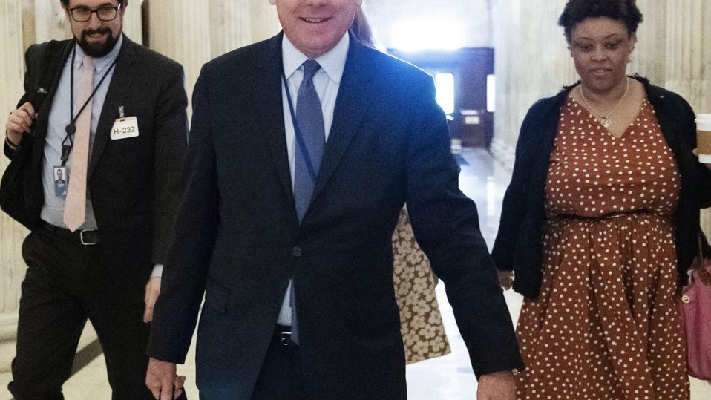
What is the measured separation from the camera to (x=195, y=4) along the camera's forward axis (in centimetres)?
910

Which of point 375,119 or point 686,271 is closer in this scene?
point 375,119

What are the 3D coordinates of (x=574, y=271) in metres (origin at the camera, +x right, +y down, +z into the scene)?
(0.71, 0.23, 3.46)

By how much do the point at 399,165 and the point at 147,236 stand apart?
1.48m

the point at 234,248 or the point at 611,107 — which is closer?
the point at 234,248

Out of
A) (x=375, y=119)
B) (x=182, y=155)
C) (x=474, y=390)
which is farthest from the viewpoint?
(x=474, y=390)

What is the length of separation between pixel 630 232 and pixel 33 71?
206cm

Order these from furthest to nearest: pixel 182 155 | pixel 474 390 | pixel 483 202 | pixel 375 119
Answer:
pixel 483 202
pixel 474 390
pixel 182 155
pixel 375 119

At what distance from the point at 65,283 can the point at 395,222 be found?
1558mm

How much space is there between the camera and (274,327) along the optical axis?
7.11 feet

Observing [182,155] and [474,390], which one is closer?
[182,155]

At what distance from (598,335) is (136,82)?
1738 millimetres

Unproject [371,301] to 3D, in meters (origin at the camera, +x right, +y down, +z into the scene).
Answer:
(0.03, 0.21, 2.21)

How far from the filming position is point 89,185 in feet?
11.2

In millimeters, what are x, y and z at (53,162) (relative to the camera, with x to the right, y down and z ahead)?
(-1002, -123, 3498)

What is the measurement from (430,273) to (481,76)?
3267 cm

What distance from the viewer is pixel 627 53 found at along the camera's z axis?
140 inches

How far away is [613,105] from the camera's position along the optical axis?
3590 millimetres

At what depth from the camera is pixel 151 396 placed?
3.51 metres

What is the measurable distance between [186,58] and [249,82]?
22.9ft

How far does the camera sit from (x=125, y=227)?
3.43 m

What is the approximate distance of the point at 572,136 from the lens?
358cm

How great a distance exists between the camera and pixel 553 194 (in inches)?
138
